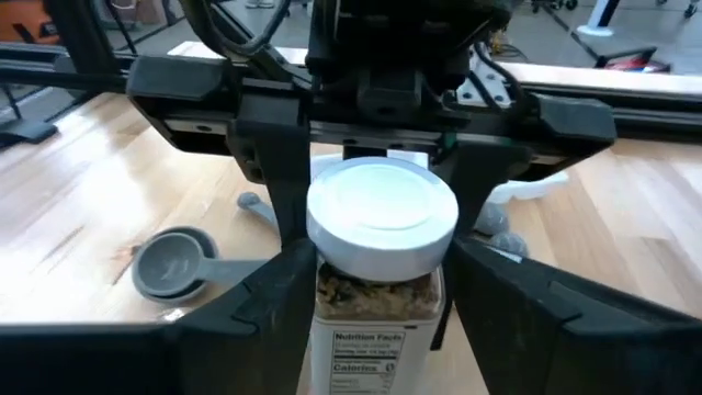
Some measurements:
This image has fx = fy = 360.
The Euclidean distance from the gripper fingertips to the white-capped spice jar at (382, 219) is 1.6 cm.
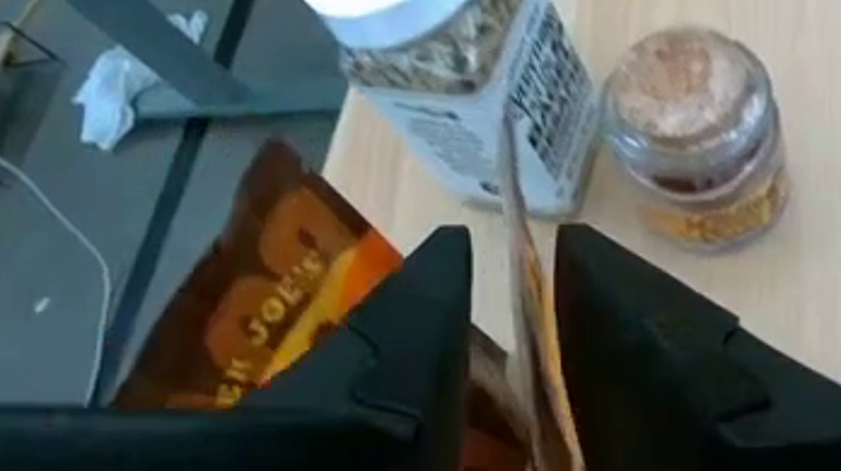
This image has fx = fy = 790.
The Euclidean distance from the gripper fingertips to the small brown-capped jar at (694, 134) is 8.2 cm.
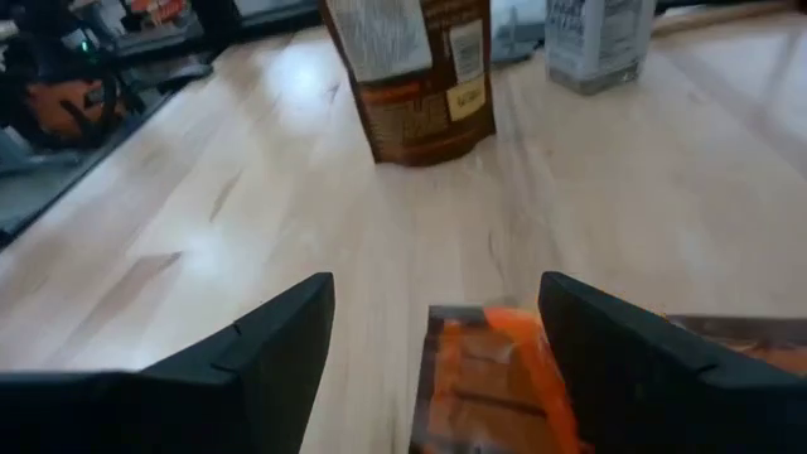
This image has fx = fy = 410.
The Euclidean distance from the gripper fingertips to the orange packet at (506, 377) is 2.7 cm.
